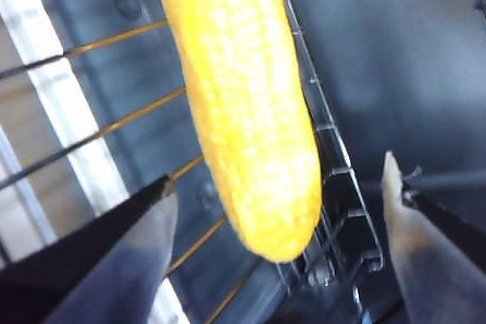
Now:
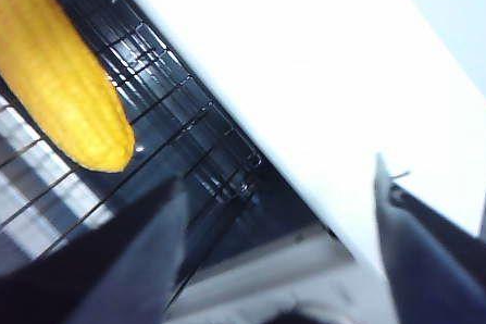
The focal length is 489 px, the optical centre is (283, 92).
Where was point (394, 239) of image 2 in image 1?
on the gripper
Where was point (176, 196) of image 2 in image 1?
on the gripper
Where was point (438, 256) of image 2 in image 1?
on the gripper
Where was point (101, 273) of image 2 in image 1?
on the gripper
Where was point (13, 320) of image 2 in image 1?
on the gripper
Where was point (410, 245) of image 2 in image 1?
on the gripper
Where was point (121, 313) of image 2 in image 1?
on the gripper
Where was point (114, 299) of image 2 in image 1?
on the gripper
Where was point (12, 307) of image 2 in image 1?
on the gripper
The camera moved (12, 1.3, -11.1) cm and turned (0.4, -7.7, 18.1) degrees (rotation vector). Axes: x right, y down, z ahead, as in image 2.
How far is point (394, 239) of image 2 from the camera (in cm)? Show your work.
Same point in image 1: it moves with the camera, so can't triangulate
Estimated depth ~ 9.5 cm
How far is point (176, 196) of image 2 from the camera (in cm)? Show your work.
Same point in image 1: it moves with the camera, so can't triangulate
Estimated depth ~ 9.7 cm
